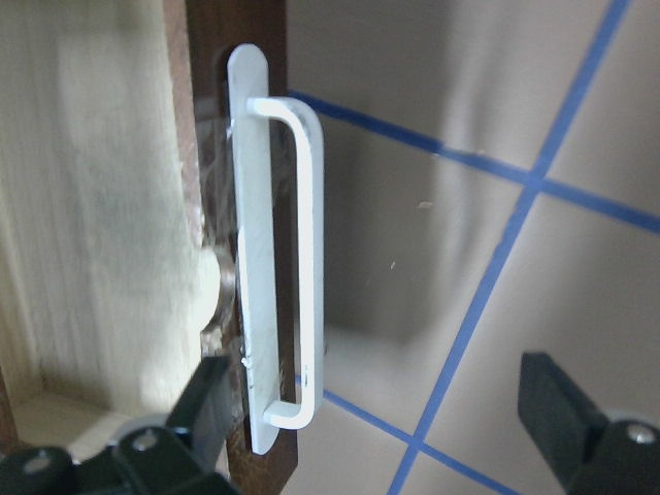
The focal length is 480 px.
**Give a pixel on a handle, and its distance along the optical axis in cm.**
column 300, row 258, 21.9 centimetres

